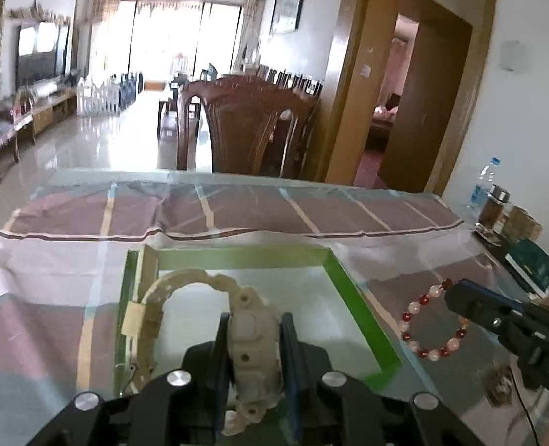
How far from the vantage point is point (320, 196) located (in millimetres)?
754

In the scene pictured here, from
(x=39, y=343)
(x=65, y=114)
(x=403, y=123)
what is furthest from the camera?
(x=65, y=114)

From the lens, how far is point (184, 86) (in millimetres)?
899

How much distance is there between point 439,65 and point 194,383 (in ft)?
11.623

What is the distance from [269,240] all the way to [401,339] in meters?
0.285

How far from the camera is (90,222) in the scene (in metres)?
0.478

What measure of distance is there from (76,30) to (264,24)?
3.460 metres

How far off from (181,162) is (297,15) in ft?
10.792

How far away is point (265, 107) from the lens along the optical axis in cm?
99.2

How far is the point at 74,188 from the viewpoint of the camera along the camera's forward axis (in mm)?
559

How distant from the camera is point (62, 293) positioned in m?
0.333

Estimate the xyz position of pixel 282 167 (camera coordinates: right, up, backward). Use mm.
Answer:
(31, 203, -1089)

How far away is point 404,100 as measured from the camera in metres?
3.030

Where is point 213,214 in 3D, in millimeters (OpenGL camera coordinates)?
(-117, 16, -578)

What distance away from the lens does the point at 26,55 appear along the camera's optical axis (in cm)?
254.3

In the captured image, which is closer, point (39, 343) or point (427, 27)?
point (39, 343)

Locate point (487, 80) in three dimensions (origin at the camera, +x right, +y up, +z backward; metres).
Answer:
(0.903, 0.616, -0.940)

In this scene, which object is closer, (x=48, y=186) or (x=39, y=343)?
(x=39, y=343)

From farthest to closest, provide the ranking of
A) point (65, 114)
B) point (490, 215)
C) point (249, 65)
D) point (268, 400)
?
point (249, 65)
point (65, 114)
point (490, 215)
point (268, 400)

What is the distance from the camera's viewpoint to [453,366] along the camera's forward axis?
1.186ft

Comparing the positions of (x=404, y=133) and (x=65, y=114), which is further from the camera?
(x=65, y=114)

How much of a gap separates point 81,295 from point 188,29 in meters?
5.932

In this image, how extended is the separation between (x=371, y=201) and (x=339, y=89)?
66.02 inches
